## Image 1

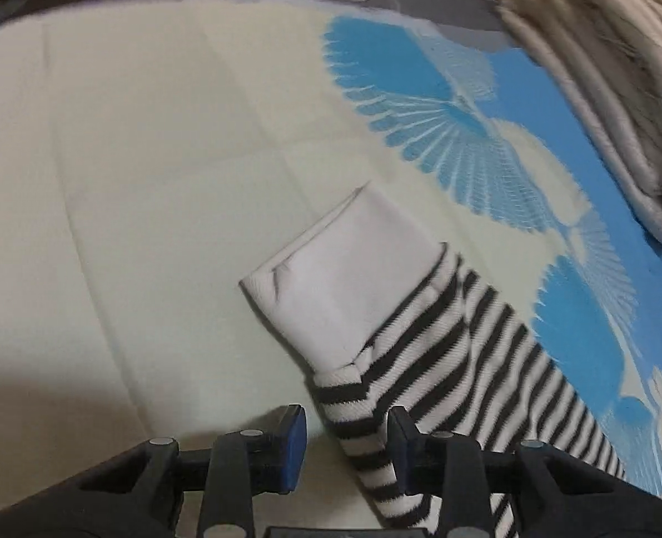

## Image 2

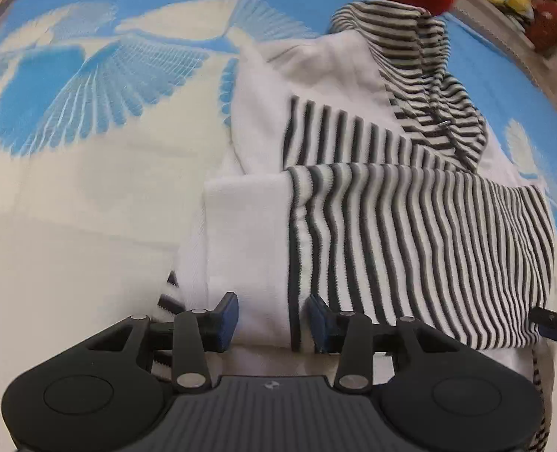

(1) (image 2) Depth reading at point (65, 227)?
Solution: 15.4cm
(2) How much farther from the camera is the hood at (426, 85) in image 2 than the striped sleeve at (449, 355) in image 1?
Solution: 8.5cm
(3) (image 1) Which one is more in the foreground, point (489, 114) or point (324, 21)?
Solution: point (324, 21)
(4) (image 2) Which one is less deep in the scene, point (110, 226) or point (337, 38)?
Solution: point (110, 226)
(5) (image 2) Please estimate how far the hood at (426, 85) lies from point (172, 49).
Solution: 31.1cm
